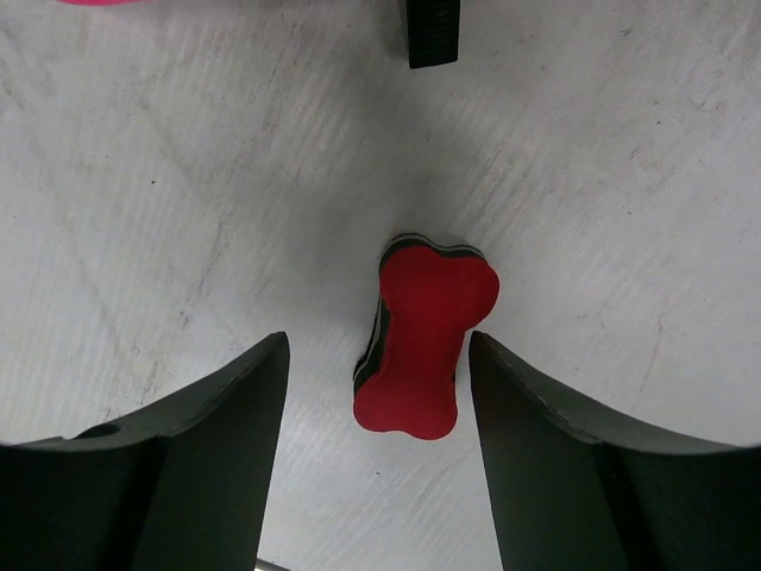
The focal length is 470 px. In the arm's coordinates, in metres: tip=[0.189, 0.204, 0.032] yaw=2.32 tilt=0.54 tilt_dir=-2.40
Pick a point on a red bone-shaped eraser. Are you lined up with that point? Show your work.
Red bone-shaped eraser: pixel (425, 345)
Where the gripper would land: (378, 329)
Error right in the picture ~ 0.016 m
Error up in the picture ~ -0.002 m
Picture right, in the arm's axes = (cos(yaw), sin(yaw)) = (cos(2.32), sin(2.32)) = (-0.681, 0.732)
Picture up, in the arm's axes = (-sin(yaw), cos(yaw)) = (-0.732, -0.681)
Move = error right * picture right + error up * picture up = 0.016 * (-0.681, 0.732) + (-0.002) * (-0.732, -0.681) = (-0.009, 0.013) m
Target = tip + move = (0.189, 0.204) + (-0.009, 0.013) = (0.180, 0.217) m
Distance to move = sqrt((-0.009)**2 + 0.013**2) = 0.016 m
Lined up (within 0.02 m)? 0.016 < 0.02, so yes
